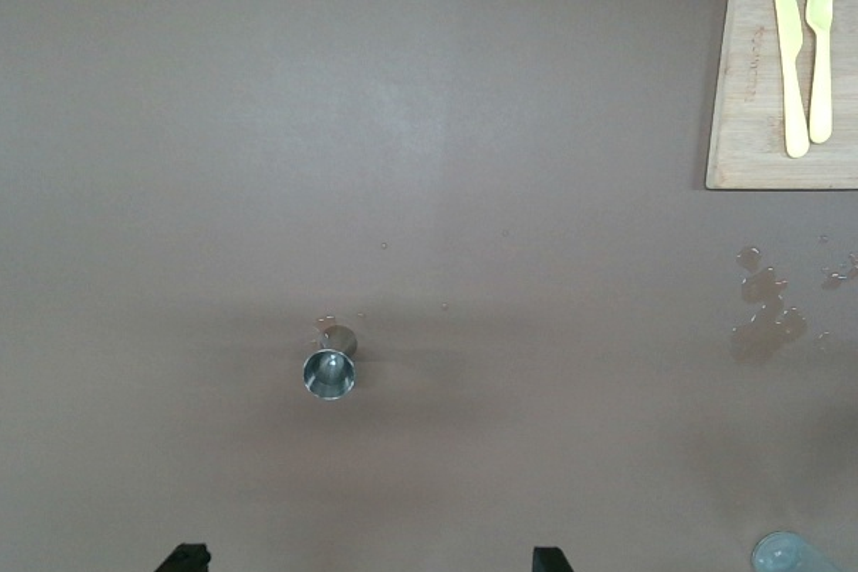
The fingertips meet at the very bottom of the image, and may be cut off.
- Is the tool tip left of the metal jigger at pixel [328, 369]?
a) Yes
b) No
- b
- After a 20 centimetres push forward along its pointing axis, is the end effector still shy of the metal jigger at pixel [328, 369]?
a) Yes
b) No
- a
